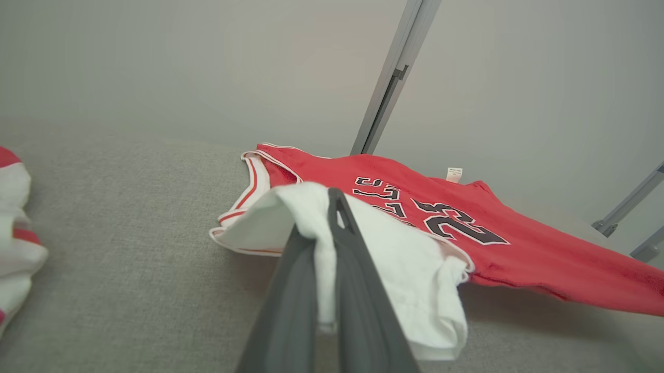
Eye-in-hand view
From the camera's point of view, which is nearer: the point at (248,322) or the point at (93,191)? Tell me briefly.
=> The point at (248,322) is the nearer one.
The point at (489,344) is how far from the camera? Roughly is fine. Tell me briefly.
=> About 0.19 m.
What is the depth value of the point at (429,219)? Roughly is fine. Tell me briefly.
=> It's roughly 0.30 m from the lens.
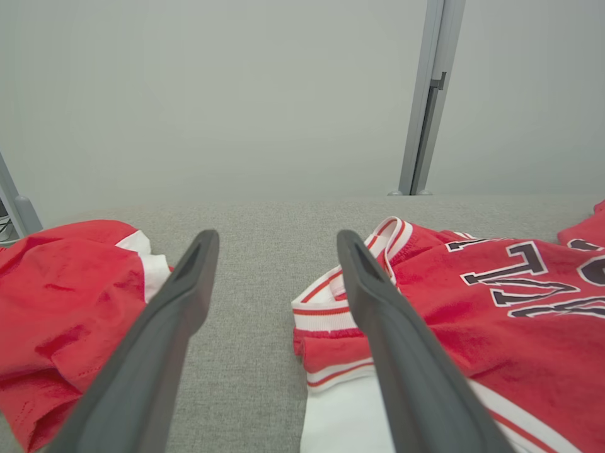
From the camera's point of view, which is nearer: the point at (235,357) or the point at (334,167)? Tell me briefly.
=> The point at (235,357) is the nearer one.
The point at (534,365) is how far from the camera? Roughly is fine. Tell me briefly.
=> About 0.17 m.
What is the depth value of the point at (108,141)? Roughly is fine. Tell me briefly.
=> It's roughly 0.68 m from the lens.
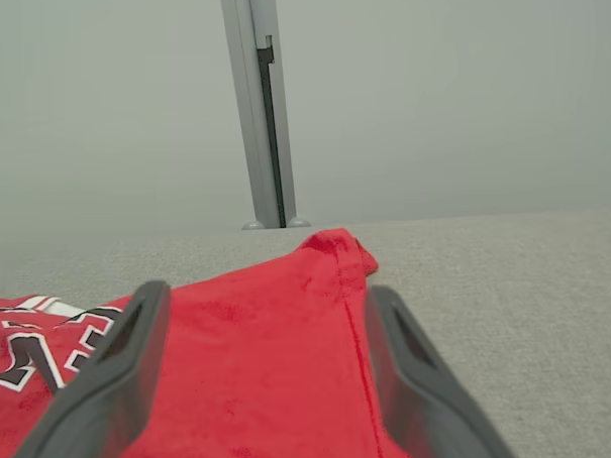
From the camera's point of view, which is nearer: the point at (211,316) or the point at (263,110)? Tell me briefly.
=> The point at (211,316) is the nearer one.
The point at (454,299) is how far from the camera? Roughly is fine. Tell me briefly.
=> About 0.32 m.
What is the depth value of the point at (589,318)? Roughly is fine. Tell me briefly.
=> It's roughly 0.29 m from the lens.
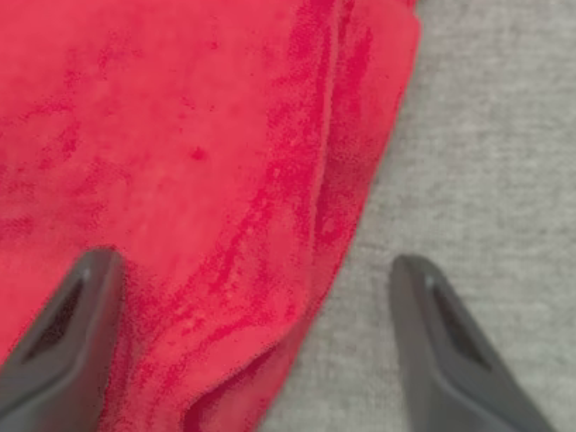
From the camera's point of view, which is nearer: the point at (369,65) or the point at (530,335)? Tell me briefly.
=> The point at (530,335) is the nearer one.
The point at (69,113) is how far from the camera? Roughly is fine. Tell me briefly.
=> About 0.11 m.
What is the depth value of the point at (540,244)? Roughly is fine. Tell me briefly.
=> It's roughly 0.10 m from the lens.
